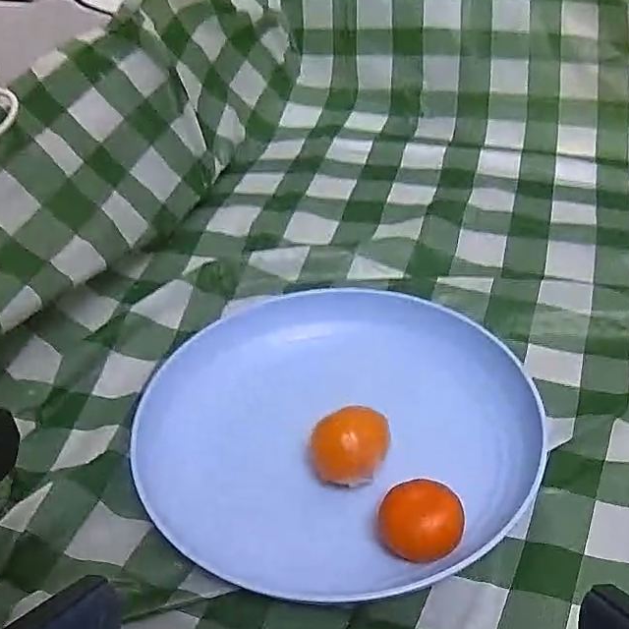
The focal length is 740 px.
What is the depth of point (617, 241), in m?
0.484
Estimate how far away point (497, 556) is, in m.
0.324
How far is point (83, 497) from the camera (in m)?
0.334
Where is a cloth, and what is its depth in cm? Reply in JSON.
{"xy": [468, 33], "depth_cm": 58.8}
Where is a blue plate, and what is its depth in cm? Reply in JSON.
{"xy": [222, 424], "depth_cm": 37.4}
